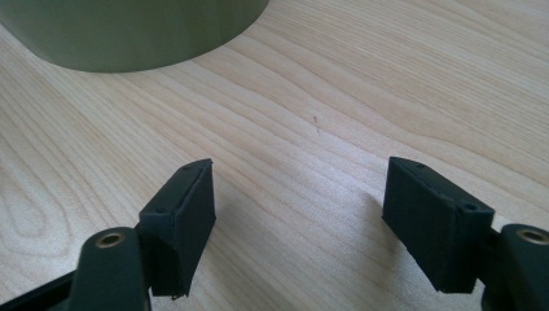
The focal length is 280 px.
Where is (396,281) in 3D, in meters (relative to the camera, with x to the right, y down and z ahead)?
(0.041, 0.042, 0.094)

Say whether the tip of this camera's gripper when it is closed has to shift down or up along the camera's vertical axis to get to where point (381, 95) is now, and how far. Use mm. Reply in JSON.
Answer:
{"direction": "up", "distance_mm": 38}

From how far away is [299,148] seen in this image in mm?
121

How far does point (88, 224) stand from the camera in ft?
0.341

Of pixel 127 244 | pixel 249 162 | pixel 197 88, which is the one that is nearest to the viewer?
pixel 127 244

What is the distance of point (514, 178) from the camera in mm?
113

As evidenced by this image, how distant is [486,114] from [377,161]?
0.060 metres

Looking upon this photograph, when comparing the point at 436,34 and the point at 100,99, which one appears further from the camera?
the point at 436,34

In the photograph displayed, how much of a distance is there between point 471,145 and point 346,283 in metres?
0.082

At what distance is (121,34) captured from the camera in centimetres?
12.6

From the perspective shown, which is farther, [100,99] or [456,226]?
[100,99]

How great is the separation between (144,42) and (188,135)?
5.1cm

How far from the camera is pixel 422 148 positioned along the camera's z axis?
0.120 metres

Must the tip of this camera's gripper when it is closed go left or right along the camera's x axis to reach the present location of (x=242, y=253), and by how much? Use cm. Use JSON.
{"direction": "left", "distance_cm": 2.0}

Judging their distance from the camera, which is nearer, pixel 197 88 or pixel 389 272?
pixel 389 272

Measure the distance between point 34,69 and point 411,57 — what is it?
19.9cm

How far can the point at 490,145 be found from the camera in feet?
0.395

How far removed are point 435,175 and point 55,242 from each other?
12.8cm

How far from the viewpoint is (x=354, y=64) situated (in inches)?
5.77

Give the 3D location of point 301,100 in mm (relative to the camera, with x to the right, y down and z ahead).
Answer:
(13, -27, 134)

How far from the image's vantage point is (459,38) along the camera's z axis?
0.157 metres

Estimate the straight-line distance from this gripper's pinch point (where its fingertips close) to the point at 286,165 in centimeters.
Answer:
0.7

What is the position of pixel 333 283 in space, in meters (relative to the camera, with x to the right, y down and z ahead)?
(0.020, 0.042, 0.093)

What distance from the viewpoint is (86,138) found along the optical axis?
12.4cm

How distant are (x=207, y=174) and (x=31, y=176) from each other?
0.278 ft

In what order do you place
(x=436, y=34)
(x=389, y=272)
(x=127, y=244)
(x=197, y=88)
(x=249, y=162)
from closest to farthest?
(x=127, y=244), (x=389, y=272), (x=249, y=162), (x=197, y=88), (x=436, y=34)

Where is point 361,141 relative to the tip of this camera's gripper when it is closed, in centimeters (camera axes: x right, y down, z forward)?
(2.9, -1.5, 1.0)
